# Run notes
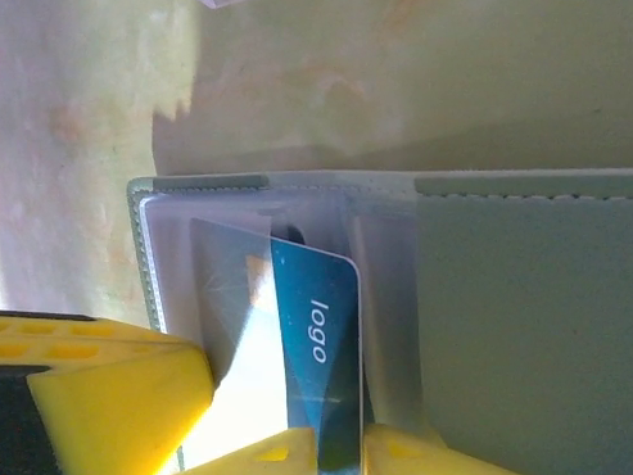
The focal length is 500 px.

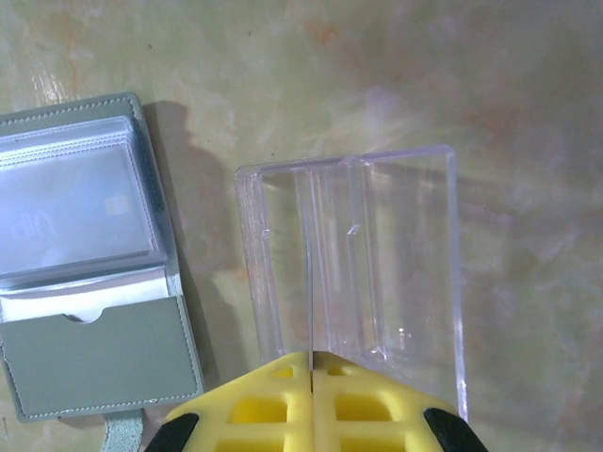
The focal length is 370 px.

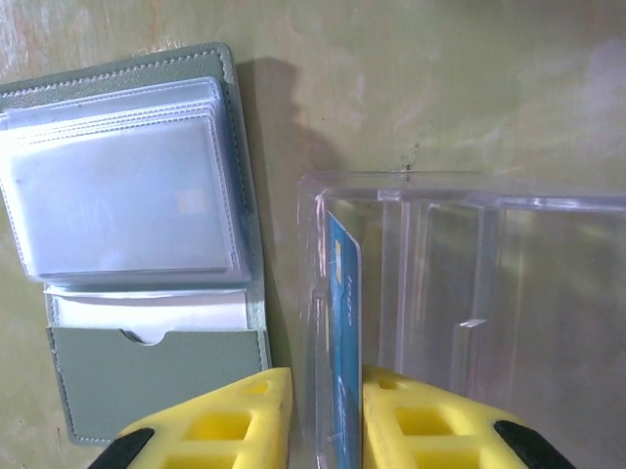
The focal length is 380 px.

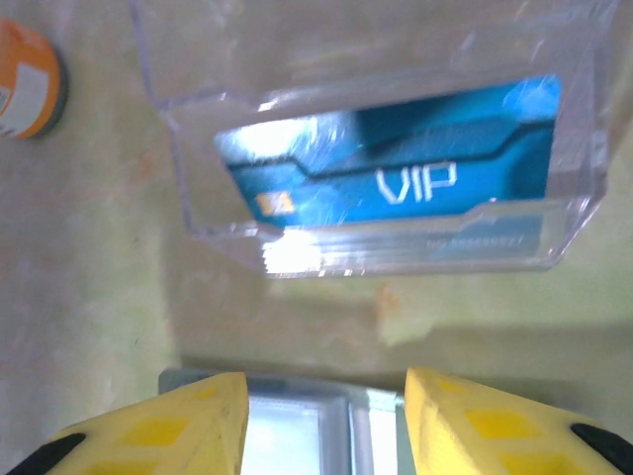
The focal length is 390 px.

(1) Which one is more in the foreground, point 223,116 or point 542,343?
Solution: point 223,116
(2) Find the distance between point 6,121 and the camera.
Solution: 17.5 centimeters
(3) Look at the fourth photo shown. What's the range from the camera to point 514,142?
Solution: 9.0 centimeters
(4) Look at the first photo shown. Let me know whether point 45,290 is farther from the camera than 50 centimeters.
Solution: no
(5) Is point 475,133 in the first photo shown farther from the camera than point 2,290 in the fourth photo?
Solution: no
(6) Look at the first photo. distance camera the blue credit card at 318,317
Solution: 8.8 centimeters
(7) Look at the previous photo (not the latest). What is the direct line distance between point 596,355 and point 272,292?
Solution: 11.1 centimeters
